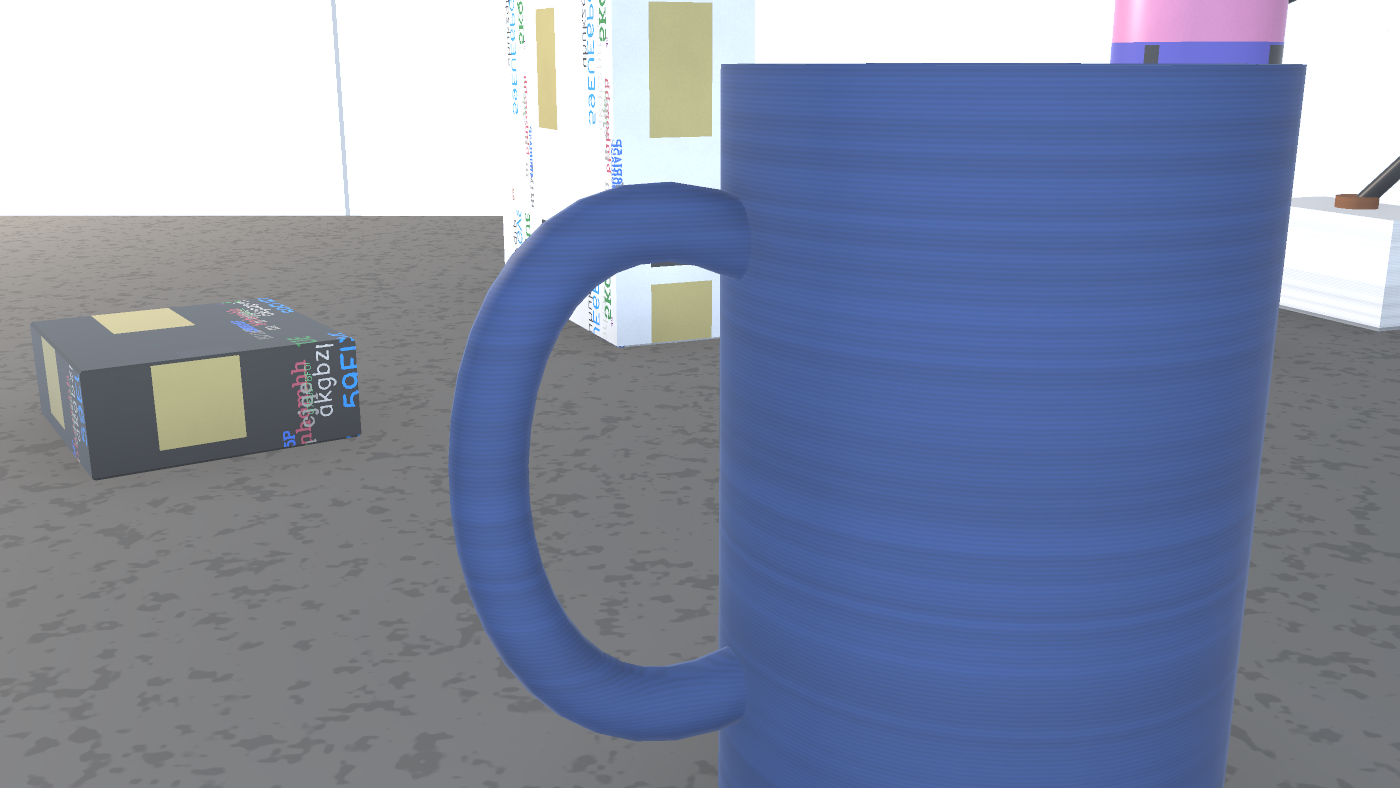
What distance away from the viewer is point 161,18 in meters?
3.24

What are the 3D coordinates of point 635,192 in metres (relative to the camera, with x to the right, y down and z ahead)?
(-0.008, -0.024, 0.153)

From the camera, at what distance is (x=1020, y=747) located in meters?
0.15

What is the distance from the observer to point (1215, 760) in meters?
0.17

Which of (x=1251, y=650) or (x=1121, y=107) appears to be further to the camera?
(x=1251, y=650)

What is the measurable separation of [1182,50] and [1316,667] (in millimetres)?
282

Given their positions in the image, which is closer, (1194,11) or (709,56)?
(1194,11)

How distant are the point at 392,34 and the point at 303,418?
124.62 inches

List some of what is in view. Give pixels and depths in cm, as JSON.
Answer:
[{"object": "box", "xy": [193, 384], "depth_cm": 35.3}]

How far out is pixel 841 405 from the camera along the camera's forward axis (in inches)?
5.83

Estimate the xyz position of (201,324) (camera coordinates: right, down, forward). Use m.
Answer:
(-0.153, -0.021, 0.396)

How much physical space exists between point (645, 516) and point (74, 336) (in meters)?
0.19

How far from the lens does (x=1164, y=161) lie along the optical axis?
13.5cm

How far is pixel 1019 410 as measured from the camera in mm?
140

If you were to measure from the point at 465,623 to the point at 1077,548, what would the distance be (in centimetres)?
14.7

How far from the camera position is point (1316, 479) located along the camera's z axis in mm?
345

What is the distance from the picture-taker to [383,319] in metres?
0.56

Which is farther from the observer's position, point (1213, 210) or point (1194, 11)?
point (1194, 11)
